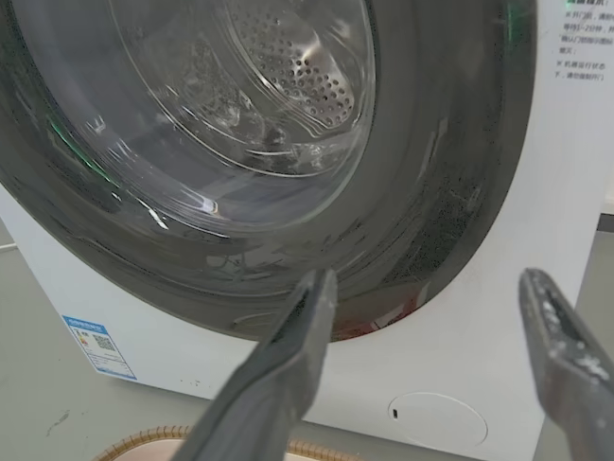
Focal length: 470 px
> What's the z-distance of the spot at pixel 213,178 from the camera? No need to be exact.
The z-distance from the camera to the spot at pixel 213,178 is 498 mm.
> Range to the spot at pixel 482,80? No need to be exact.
The distance between the camera and the spot at pixel 482,80 comes out to 248 mm.
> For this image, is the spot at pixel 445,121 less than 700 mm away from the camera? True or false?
True
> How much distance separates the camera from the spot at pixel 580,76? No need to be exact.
As far as I can tell, the spot at pixel 580,76 is 266 mm from the camera.
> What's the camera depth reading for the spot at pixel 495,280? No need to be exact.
The camera is separated from the spot at pixel 495,280 by 380 mm.
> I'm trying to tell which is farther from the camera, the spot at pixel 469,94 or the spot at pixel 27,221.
Depth comparison of the spot at pixel 469,94 and the spot at pixel 27,221: the farther is the spot at pixel 27,221.
